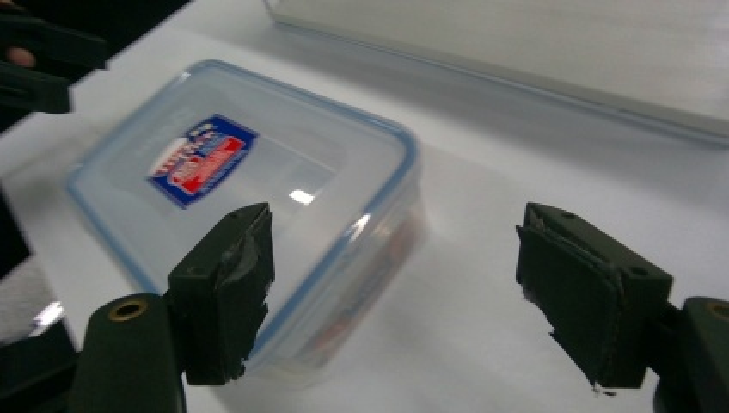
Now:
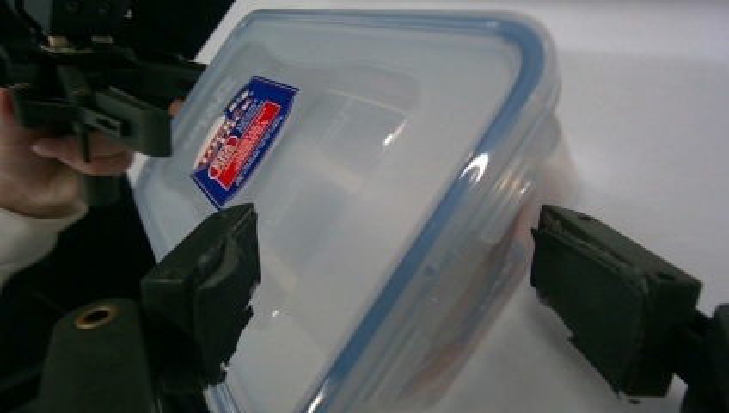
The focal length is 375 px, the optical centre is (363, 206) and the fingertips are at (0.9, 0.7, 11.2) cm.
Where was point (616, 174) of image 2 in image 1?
[448, 226]
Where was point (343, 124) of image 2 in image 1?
[294, 167]
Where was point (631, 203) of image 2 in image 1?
[454, 244]
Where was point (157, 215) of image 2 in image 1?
[97, 209]
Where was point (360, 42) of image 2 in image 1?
[305, 113]
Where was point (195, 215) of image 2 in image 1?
[155, 213]
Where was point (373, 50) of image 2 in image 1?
[315, 122]
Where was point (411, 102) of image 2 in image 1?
[340, 164]
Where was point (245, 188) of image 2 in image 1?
[210, 196]
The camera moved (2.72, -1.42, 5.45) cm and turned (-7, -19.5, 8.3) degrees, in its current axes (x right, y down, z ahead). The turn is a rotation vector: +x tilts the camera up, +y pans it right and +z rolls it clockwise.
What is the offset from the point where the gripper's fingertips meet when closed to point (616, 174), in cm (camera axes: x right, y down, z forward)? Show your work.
In image 1: (448, 226)
Lens distortion: small
With the camera's turn undone = (448, 226) rotated by (7, 19.5, -8.3) degrees = (599, 155)
Shift in y = 155 - 174 = -19 px
Pixels from centre = 155 - 206 = -51 px
Depth = (focal length * move down - pixels from centre * move ahead) / shift = (375 * (-1.42) - (-51) * 5.45) / (-19) = (-532.5 - (-277.95)) / (-19) = -254.55 / (-19) = 13.4 cm
Right of the camera = (x - centre x) * depth / focal length = (616 - 363) * 13.4 / 375 = 9.0 cm
Down from the camera = (y - centre y) * depth / focal length = (174 - 206) * 13.4 / 375 = -1.1 cm
Offset = (right, down, depth) - fingertips = (9.0, -1.1, 13.4) - (0.9, 0.7, 11.2) = (8.1, -1.8, 2.2) cm
Between the fingers? no
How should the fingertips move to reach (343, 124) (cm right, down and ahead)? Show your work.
In image 1: (294, 167)
Lens distortion: small
With the camera's turn undone = (294, 167) rotated by (7, 19.5, -8.3) degrees = (414, 121)
Shift in x = 414 - 343 = 71 px
Pixels from centre = 414 - 363 = 51 px
Depth = (focal length * move right - pixels from centre * move ahead) / shift = (375 * 2.72 - 51 * 5.45) / 71 = (1020 - 277.95) / 71 = 742.05 / 71 = 10.5 cm
Right of the camera = (x - centre x) * depth / focal length = (343 - 363) * 10.5 / 375 = -0.6 cm
Down from the camera = (y - centre y) * depth / focal length = (124 - 206) * 10.5 / 375 = -2.3 cm
Offset = (right, down, depth) - fingertips = (-0.6, -2.3, 10.5) - (0.9, 0.7, 11.2) = (-1.5, -3.0, -0.7) cm
Between the fingers? no
